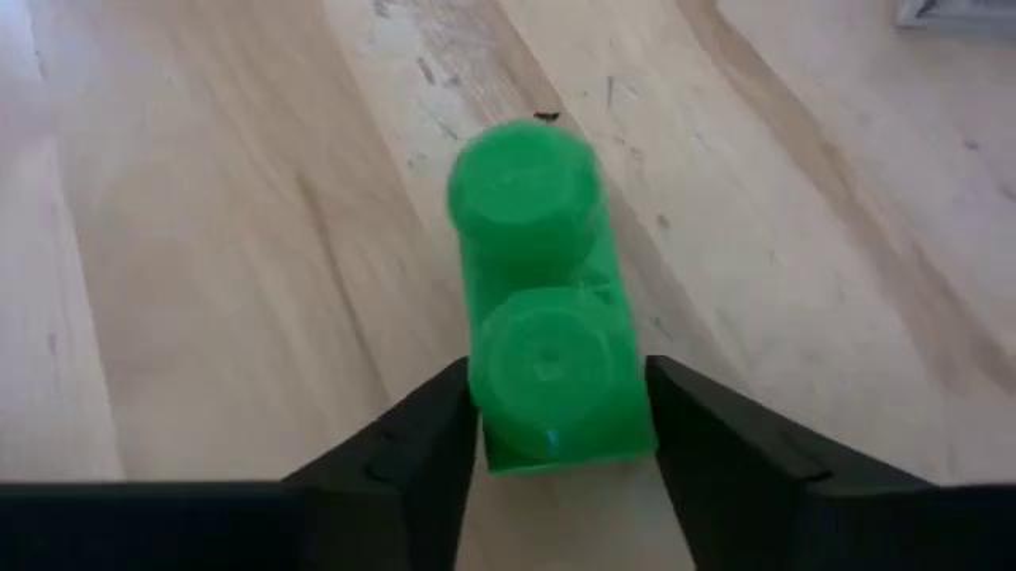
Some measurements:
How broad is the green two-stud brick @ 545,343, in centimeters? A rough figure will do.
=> 3 cm
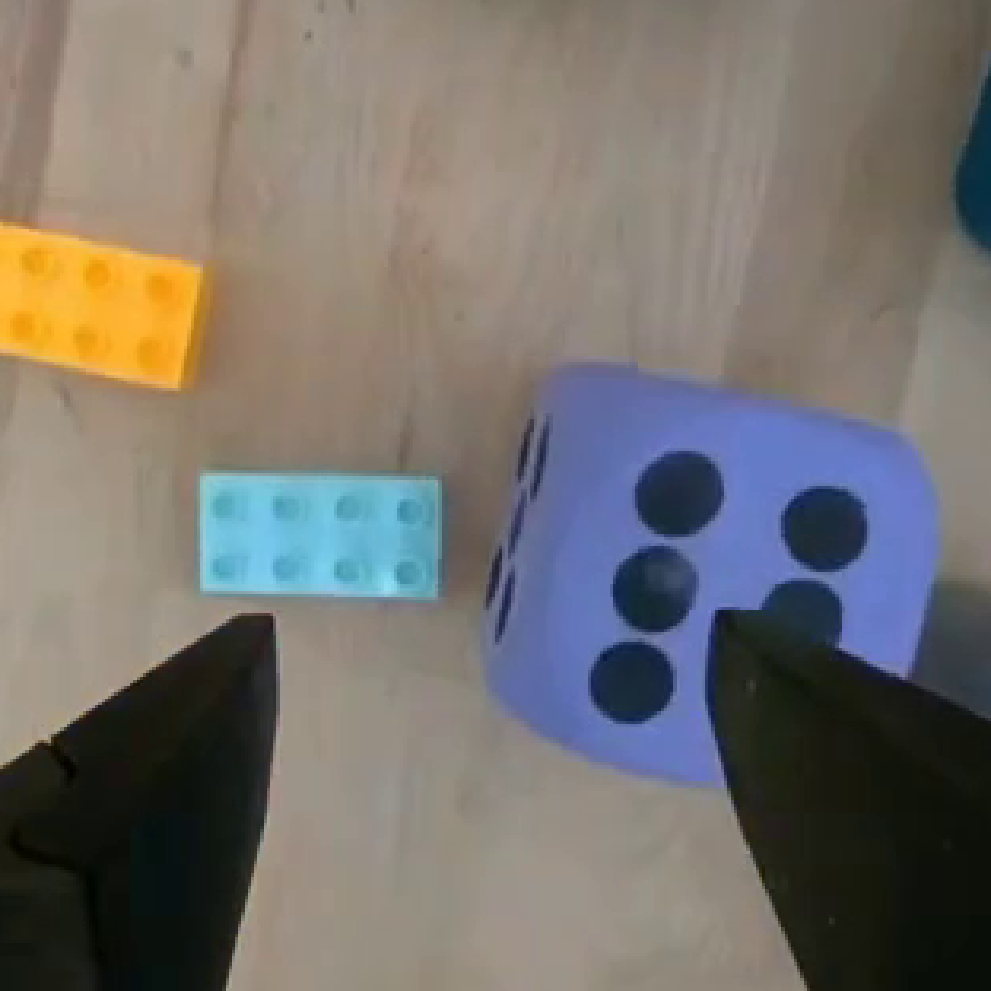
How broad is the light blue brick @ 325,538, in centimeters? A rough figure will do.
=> 3 cm
